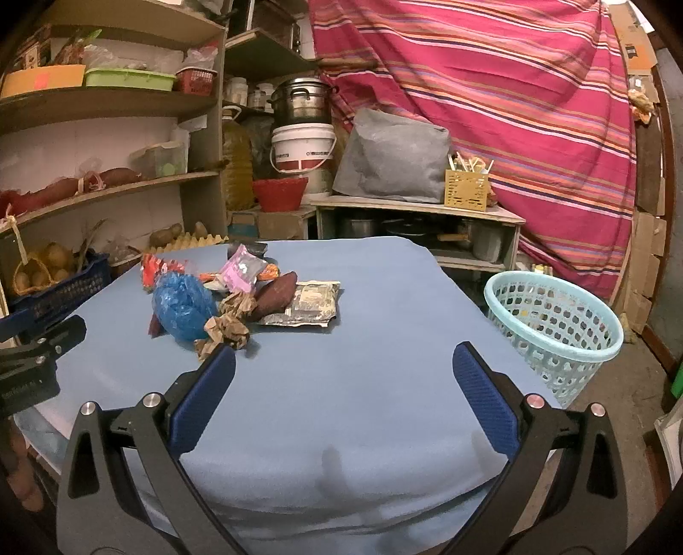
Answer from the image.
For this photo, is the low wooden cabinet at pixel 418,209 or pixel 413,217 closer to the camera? the low wooden cabinet at pixel 418,209
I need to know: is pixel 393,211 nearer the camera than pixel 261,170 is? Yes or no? yes
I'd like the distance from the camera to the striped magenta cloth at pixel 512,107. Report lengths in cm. about 85.1 centimetres
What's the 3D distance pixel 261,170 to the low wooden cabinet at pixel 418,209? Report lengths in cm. about 80.7 centimetres
